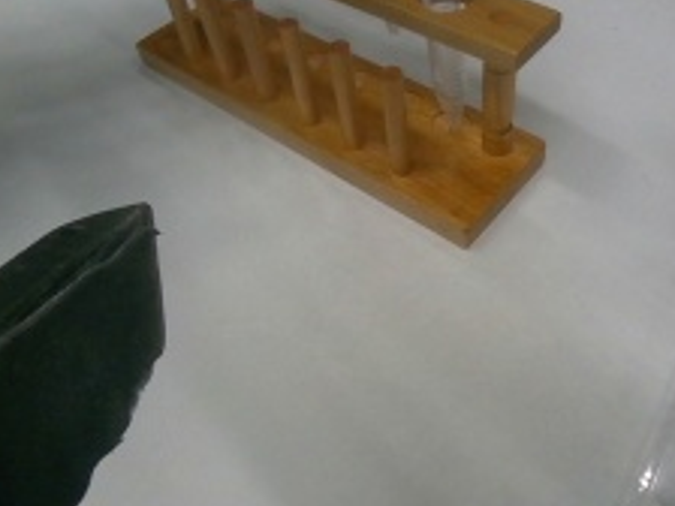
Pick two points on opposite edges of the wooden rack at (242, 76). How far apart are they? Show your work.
Physical size ≈ 20.4 cm
Edge pixels: (169, 11), (534, 136)
Size in pixels = sqrt((534 - 169)^2 + (136 - 11)^2) = 386 px
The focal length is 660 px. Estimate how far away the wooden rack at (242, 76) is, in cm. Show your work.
Distance from the camera = focal length * physical size / size in pixels = 660 * 20.4 / 386 = 34.9 cm
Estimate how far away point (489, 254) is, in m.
0.29
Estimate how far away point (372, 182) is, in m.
0.31
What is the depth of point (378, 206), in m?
0.31
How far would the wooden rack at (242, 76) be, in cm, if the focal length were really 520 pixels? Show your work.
Distance from the camera = focal length * physical size / size in pixels = 520 * 20.4 / 386 = 27.5 cm
